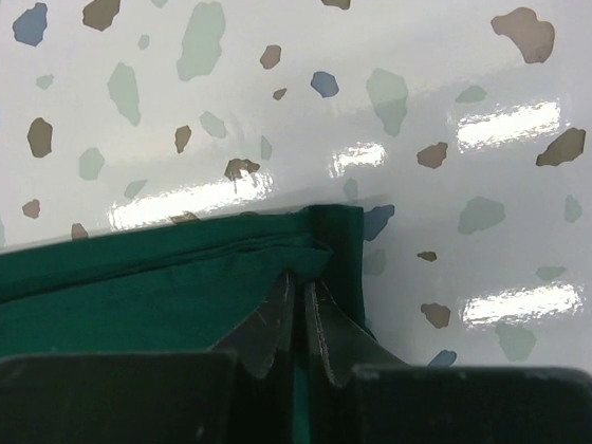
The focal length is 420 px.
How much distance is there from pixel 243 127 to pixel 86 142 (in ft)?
0.216

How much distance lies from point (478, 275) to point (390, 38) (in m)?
0.083

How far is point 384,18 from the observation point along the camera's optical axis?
0.131 meters

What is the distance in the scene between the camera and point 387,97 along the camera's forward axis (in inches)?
5.32

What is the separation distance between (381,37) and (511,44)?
3.9 cm

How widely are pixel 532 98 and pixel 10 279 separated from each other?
8.56 inches

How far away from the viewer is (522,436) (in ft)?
0.095

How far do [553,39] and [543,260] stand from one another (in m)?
0.068

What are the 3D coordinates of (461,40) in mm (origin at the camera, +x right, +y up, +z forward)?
(51, 56, 127)

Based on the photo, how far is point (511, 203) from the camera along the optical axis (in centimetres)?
13.2

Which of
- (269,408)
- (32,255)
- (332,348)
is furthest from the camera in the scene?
(32,255)

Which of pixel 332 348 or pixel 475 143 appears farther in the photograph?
pixel 475 143

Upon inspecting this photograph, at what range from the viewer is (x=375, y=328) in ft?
0.496

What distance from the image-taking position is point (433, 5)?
0.127 meters

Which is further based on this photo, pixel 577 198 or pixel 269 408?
pixel 577 198

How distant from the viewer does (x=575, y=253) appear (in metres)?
0.130

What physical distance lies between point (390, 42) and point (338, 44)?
0.65 inches

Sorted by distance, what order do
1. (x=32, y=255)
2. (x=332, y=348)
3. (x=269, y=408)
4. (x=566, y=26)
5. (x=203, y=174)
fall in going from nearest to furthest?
(x=269, y=408), (x=332, y=348), (x=566, y=26), (x=203, y=174), (x=32, y=255)

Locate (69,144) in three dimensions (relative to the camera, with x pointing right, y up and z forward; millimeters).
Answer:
(-90, 31, 166)

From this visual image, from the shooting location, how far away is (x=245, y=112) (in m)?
0.147

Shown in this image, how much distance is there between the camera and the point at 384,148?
0.138 meters

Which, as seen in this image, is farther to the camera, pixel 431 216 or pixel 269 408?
pixel 431 216

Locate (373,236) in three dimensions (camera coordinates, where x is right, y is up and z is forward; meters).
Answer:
(0.027, -0.005, 0.145)
